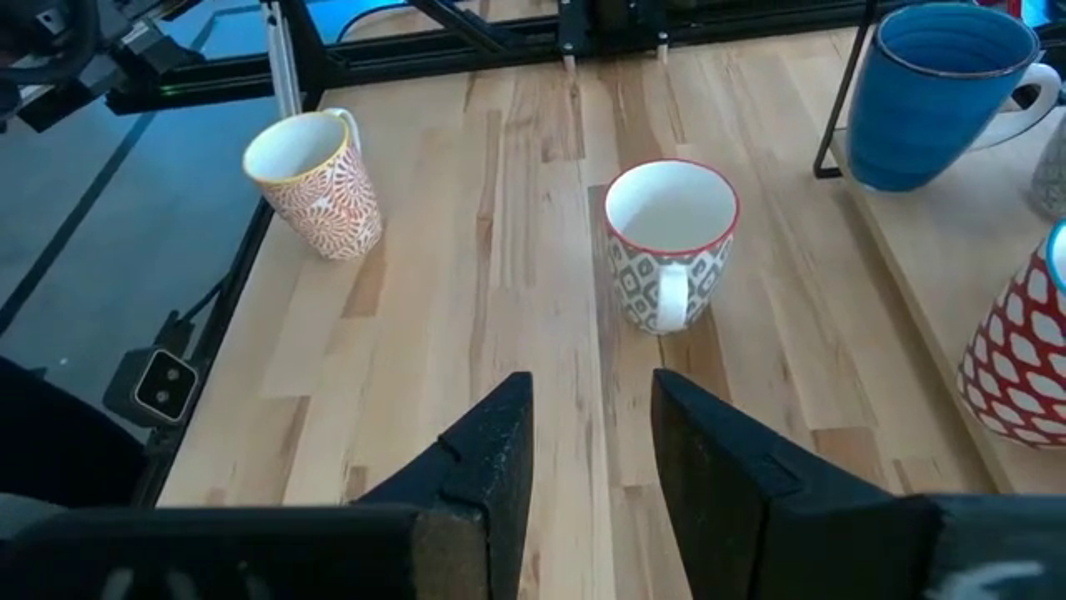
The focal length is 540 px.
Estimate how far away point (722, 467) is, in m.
0.072
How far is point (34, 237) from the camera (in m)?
1.933
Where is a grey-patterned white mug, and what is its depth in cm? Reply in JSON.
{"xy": [672, 205], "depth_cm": 37.3}
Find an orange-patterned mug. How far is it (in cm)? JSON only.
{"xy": [293, 140], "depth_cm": 45.2}
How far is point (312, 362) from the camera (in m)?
0.431
